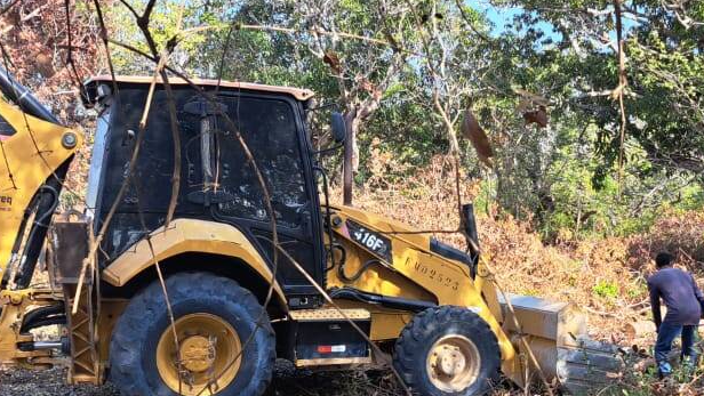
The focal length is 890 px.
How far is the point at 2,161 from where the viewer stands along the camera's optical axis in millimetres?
6819

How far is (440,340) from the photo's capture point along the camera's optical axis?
6.64 metres

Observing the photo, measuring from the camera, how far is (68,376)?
623 centimetres

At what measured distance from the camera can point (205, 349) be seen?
247 inches

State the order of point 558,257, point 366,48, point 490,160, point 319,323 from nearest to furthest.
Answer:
point 490,160 < point 319,323 < point 558,257 < point 366,48

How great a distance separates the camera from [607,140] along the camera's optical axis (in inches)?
612

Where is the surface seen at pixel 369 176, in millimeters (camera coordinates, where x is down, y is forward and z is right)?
(-466, 19688, 405)

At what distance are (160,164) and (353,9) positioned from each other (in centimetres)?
1246

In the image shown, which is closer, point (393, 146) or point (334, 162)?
point (334, 162)

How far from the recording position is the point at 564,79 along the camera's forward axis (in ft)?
53.0

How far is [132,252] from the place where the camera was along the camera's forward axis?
621 centimetres

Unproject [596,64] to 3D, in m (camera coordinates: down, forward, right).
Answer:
(-2.34, 15.67, 4.31)

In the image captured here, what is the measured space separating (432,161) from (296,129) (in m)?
11.9

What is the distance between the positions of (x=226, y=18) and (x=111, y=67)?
734 inches

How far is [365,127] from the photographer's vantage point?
20.9 m

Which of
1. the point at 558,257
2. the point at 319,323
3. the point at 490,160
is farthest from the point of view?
the point at 558,257

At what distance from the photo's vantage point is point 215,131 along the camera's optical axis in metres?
6.07

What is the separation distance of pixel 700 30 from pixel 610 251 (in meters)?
4.46

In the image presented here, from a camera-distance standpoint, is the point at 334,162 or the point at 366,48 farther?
the point at 366,48

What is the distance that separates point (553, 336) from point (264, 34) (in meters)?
13.9

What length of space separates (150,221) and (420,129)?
46.3ft

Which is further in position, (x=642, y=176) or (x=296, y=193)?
(x=642, y=176)

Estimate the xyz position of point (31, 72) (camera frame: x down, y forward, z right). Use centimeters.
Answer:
(-194, 1419, -498)
